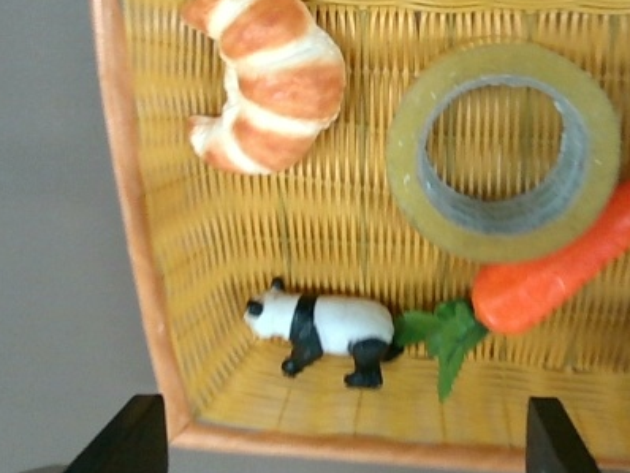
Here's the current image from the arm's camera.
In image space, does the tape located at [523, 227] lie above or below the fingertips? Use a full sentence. In the photo, the tape located at [523, 227] is above the fingertips.
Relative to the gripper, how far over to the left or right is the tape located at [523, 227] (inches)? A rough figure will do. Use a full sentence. Relative to the jaws, the side-to-side position of the tape located at [523, 227] is 3 inches right.
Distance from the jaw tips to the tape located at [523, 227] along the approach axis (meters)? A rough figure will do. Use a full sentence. Ignoring sideways offset, the tape located at [523, 227] is ahead of the fingertips along the gripper's pointing direction by 0.16 meters.
